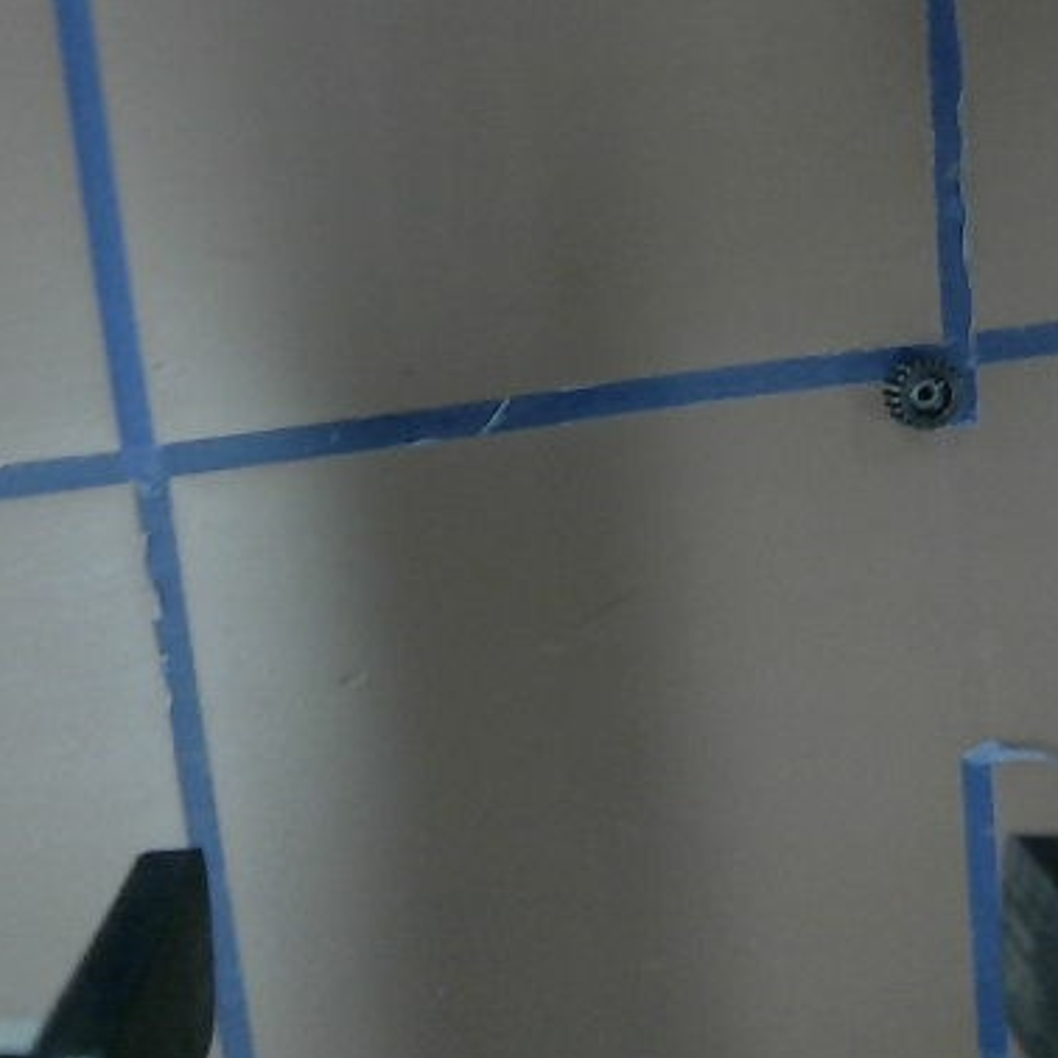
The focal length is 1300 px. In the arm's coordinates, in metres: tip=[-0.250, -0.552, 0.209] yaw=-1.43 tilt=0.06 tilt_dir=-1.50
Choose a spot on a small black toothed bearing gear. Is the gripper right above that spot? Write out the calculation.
Small black toothed bearing gear: at (925, 387)
Where the gripper would land: (493, 509)
Error right in the picture ≈ 0.128 m
Error up in the picture ≈ 0.033 m
Picture right, in the arm's axes = (cos(yaw), sin(yaw)) = (cos(-1.43), sin(-1.43)) = (0.140, -0.990)
Picture up, in the arm's axes = (-sin(yaw), cos(yaw)) = (0.990, 0.140)
Move = error right × picture right + error up × picture up = 0.128 × (0.140, -0.990) + 0.033 × (0.990, 0.140) = (0.051, -0.122) m
Goal = tip + move = (-0.250, -0.552) + (0.051, -0.122) = (-0.199, -0.674) m
Distance to move = √(0.051² + (-0.122)²) = 0.132 m
Lined up (within 0.02 m)? 0.132 ≥ 0.02, so no
